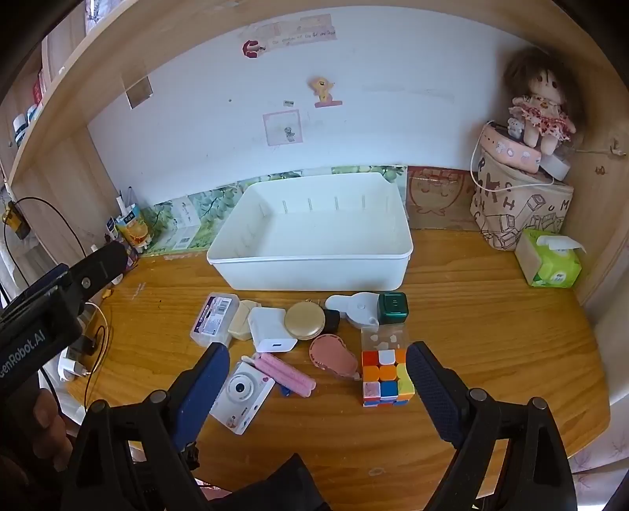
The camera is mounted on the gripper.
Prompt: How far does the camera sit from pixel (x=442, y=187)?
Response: 0.451 metres.

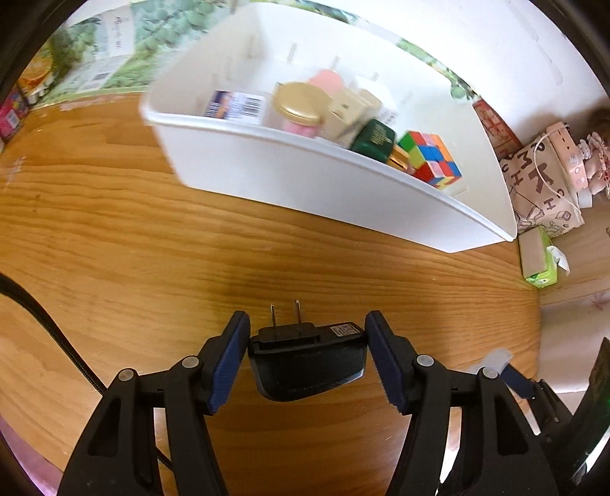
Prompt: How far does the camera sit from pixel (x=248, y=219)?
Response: 0.175 metres.

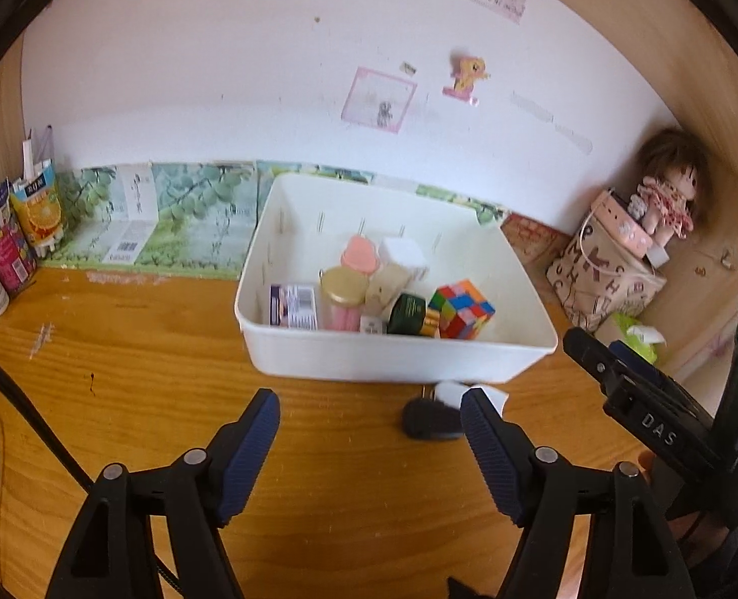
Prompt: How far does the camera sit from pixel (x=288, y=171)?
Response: 0.362 metres.

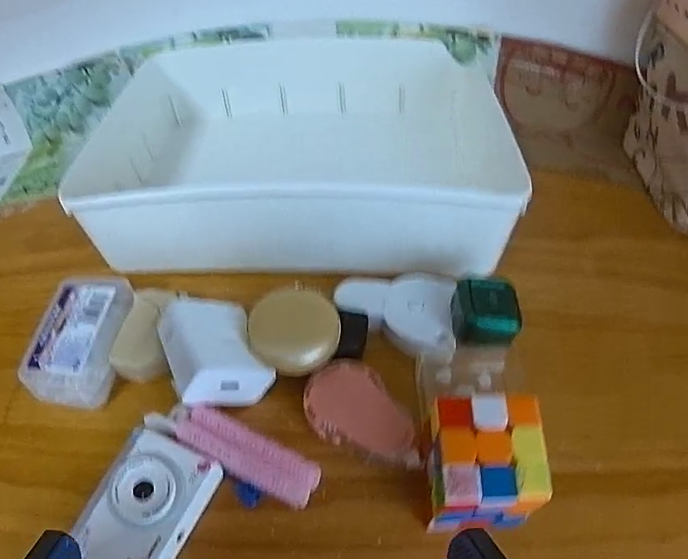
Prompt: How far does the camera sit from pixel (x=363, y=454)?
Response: 0.264 metres.

